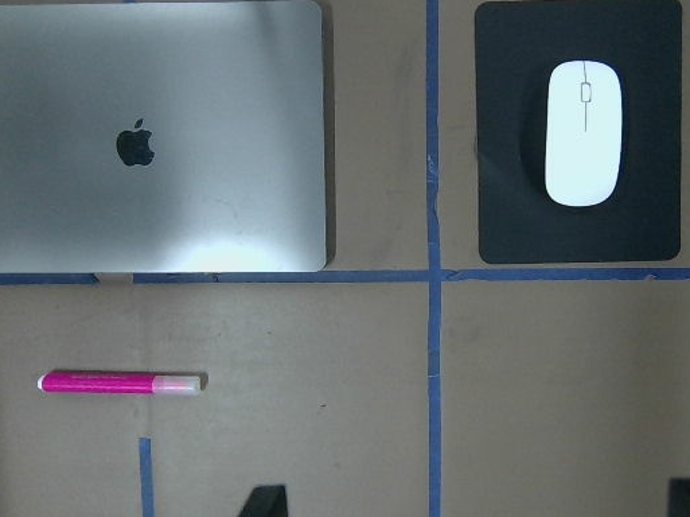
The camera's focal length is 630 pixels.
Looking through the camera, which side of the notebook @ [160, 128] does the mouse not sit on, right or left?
left
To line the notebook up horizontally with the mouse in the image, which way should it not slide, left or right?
left
